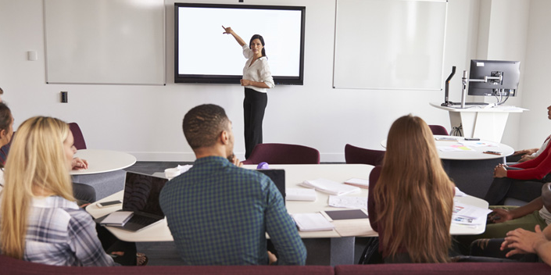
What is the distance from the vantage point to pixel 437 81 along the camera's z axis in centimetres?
698

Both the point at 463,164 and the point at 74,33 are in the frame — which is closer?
the point at 463,164

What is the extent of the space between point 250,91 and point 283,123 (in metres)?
1.07

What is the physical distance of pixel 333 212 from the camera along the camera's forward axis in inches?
94.4

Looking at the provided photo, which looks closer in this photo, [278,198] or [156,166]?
[278,198]

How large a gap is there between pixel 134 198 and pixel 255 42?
3822 millimetres

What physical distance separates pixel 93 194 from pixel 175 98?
3.40 metres

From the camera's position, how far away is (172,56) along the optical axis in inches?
260

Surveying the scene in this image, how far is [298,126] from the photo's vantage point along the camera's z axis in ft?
22.7

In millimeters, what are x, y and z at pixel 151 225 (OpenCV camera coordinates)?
(-557, 394, 2224)

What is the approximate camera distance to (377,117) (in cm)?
699

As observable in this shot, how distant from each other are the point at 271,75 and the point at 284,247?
4.78 metres

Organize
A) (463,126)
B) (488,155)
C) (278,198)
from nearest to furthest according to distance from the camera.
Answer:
1. (278,198)
2. (488,155)
3. (463,126)

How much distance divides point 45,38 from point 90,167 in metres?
3.97

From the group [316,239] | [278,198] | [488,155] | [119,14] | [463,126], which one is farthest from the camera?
[119,14]

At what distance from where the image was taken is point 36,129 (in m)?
1.73

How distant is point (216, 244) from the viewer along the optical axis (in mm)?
1691

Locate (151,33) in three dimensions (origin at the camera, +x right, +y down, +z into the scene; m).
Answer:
(-1.64, -1.38, 6.54)

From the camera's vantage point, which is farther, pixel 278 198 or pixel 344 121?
pixel 344 121

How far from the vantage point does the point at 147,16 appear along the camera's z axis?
6510 mm

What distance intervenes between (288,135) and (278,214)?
17.2 ft

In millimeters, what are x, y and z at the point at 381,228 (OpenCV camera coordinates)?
(428, 369, 2007)

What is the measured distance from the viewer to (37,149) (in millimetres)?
1722
